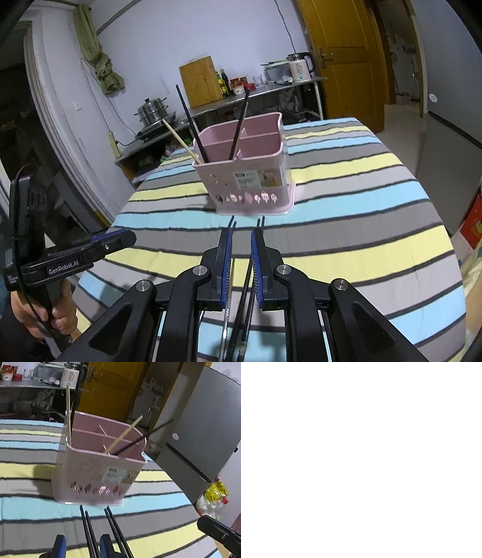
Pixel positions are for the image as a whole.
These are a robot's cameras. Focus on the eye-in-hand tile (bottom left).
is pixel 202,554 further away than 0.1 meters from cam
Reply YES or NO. YES.
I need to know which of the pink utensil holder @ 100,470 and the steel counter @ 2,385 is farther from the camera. steel counter
